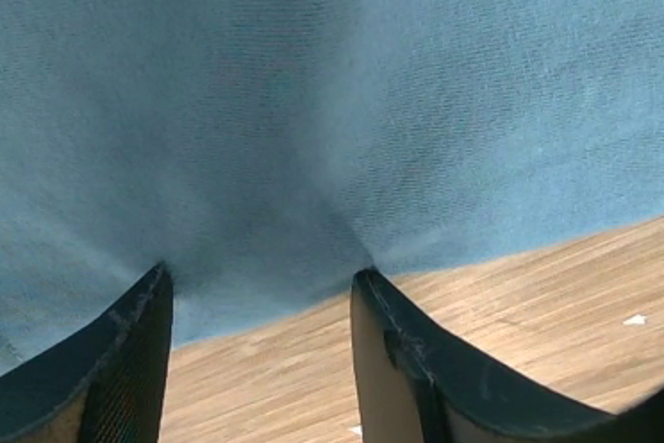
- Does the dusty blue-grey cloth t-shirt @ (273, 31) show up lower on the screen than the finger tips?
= no
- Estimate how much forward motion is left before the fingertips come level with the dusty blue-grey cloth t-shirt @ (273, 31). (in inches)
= 0.4
